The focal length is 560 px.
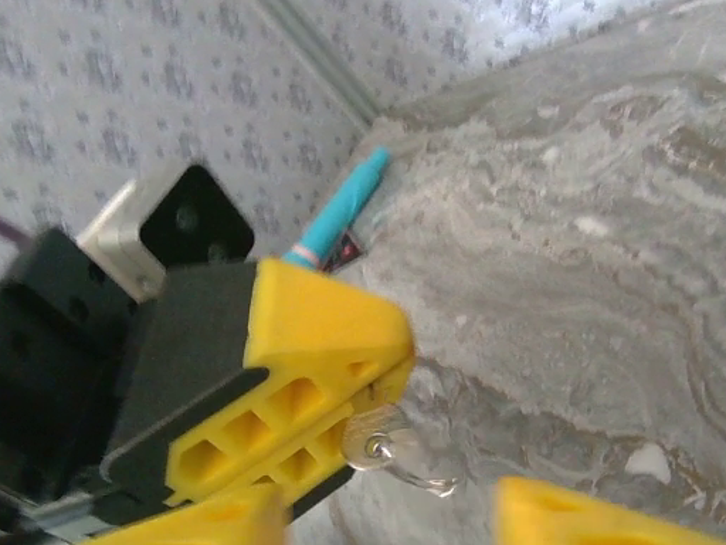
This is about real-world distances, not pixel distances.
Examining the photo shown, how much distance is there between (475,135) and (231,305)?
0.504m

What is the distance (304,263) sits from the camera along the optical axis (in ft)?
1.908

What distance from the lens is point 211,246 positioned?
17.7cm

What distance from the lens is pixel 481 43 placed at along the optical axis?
65.1 centimetres

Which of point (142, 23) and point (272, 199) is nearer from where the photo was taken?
point (142, 23)

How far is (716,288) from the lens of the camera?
284 mm

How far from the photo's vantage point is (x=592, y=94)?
0.474 metres

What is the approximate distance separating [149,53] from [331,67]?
245mm

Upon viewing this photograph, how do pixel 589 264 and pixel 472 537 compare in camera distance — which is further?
pixel 589 264

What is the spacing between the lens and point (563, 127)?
18.60 inches

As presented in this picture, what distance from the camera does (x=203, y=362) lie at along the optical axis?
0.103 metres

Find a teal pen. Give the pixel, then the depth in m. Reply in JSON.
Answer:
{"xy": [343, 213], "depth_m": 0.615}

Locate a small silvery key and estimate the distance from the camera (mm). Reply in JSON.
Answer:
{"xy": [387, 447], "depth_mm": 104}

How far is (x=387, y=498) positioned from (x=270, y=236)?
18.52 inches

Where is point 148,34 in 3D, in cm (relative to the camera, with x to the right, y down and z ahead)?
(-25.1, -27.7, 66.7)

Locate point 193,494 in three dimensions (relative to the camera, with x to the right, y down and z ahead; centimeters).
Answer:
(-3.0, 4.0, 9.9)

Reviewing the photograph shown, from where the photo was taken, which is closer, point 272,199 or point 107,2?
point 107,2

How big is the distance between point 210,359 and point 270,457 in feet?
0.069

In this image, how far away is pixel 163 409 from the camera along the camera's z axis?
9.9 centimetres
